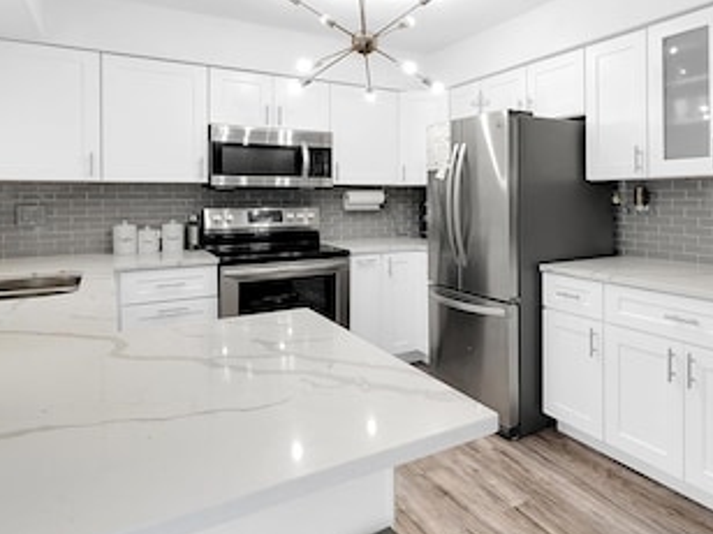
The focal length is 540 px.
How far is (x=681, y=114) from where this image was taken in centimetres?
231

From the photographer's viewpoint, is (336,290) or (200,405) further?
(336,290)

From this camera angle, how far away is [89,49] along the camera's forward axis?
3.38 m

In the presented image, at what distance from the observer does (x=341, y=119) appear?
403 centimetres

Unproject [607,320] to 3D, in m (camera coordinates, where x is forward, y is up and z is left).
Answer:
(2.48, -0.25, -1.23)

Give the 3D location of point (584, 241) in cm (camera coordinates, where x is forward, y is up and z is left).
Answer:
(299, 15, -137)

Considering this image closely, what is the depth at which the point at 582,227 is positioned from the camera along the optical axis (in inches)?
117

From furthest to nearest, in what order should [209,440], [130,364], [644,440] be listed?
1. [644,440]
2. [130,364]
3. [209,440]

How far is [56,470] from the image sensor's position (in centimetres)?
89

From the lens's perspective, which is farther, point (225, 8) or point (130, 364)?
point (225, 8)

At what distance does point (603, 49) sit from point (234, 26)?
2379 mm

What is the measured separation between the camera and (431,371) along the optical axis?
150 inches

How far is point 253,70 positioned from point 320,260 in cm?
136

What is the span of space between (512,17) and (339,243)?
2102 millimetres

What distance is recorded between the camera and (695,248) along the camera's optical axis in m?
2.64

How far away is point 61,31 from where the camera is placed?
3300 mm

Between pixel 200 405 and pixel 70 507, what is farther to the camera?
pixel 200 405

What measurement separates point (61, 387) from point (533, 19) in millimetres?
3065

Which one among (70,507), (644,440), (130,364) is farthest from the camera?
(644,440)

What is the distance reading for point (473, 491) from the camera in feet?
8.25

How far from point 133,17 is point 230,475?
336 cm

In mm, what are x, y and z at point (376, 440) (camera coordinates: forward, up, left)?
(900, -265, -46)

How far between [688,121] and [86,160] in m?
3.32
